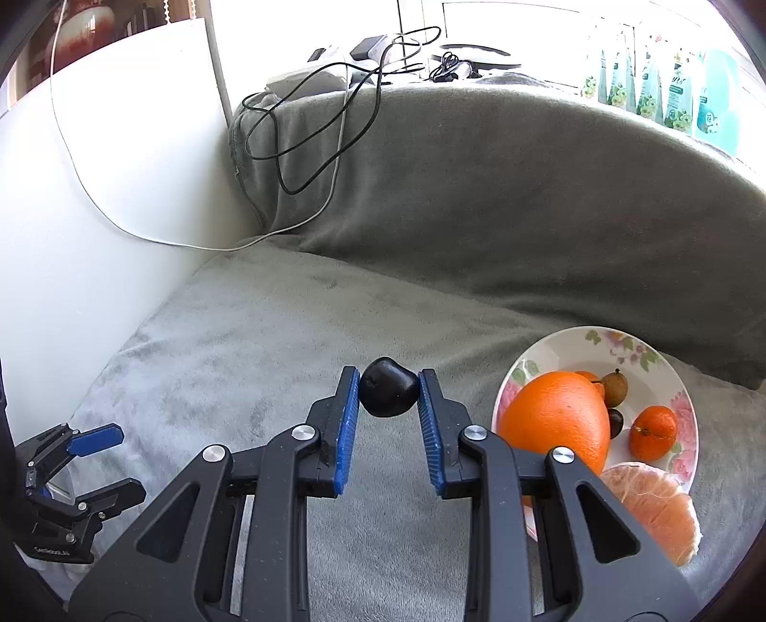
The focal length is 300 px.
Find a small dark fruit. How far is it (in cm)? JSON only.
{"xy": [388, 394], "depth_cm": 11.1}
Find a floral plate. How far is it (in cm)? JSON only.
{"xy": [555, 349], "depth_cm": 19.7}
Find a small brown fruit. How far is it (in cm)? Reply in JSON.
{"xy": [614, 387], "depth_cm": 16.2}
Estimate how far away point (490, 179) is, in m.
0.225
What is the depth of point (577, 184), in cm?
18.5
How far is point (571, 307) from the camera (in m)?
0.252
